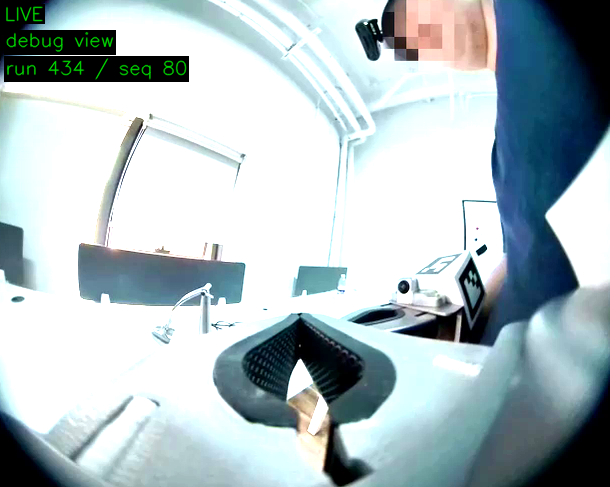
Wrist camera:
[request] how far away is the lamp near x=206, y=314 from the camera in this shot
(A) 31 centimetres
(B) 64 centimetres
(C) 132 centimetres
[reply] A
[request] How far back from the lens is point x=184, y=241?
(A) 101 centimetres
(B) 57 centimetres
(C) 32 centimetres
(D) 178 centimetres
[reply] A
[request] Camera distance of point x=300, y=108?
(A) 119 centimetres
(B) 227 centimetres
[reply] A
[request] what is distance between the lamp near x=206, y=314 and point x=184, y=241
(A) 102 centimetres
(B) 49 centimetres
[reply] A
